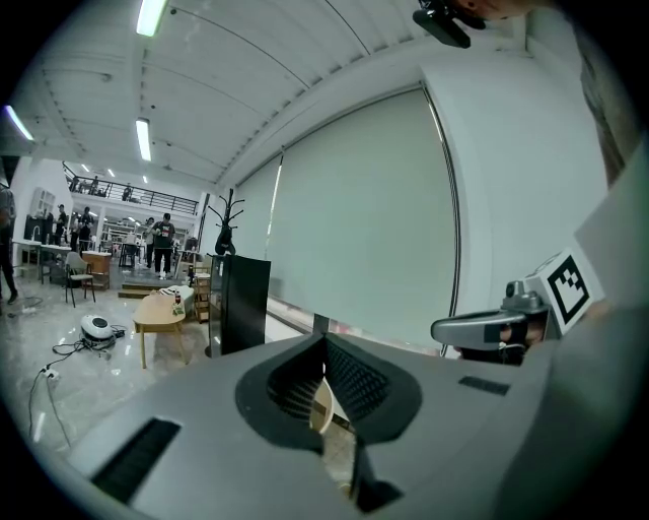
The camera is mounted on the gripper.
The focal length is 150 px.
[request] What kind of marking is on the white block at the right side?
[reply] A black-and-white square marker
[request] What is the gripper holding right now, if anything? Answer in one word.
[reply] Nothing
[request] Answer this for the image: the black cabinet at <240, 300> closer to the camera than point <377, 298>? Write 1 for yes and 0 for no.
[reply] 0
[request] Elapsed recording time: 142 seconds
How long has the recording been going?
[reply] The recording has been going for 142 seconds.
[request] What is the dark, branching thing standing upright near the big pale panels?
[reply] A black coat rack
